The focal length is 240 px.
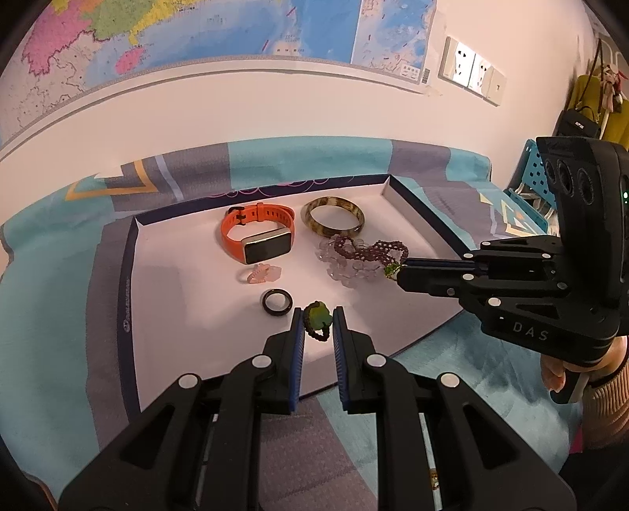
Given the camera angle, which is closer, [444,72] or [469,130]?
[444,72]

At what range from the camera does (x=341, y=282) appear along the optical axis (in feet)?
0.650

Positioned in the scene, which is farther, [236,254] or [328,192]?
[328,192]

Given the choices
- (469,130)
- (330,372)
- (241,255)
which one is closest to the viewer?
(330,372)

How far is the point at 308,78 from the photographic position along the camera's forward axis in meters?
0.248

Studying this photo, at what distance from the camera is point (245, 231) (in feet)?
0.735

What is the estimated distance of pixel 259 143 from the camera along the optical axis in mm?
279

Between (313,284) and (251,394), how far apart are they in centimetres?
13.2

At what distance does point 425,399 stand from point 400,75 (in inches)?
15.69

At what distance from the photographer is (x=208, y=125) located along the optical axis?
0.244 metres

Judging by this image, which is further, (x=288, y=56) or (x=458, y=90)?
(x=458, y=90)

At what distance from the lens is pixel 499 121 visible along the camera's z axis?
0.421 meters

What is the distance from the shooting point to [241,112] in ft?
0.820

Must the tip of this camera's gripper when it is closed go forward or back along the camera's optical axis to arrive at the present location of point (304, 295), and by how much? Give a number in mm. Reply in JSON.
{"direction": "forward", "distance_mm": 53}

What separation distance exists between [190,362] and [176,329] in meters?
0.027

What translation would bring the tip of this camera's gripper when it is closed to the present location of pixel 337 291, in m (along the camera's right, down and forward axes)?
(0.017, -0.005, 0.060)

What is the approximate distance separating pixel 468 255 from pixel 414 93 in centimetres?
32.0

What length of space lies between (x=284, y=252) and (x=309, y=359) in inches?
3.67

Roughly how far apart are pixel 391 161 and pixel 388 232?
0.182 metres

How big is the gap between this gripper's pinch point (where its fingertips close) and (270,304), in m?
0.055

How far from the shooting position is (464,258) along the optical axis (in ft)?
0.464

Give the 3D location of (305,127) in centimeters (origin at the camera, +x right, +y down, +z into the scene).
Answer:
(-1.6, -17.3, 29.9)

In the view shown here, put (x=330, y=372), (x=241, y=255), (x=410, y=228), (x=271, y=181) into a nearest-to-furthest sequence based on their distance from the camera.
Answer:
(x=330, y=372) → (x=241, y=255) → (x=410, y=228) → (x=271, y=181)

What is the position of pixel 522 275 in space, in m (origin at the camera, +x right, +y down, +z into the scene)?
(0.140, 0.015, 0.120)

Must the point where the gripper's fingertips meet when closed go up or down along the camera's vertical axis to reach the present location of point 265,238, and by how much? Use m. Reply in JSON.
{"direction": "up", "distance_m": 0.047}

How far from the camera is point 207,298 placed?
6.61 inches

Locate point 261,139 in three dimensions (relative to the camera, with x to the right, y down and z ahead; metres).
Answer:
(-0.071, -0.147, 0.281)
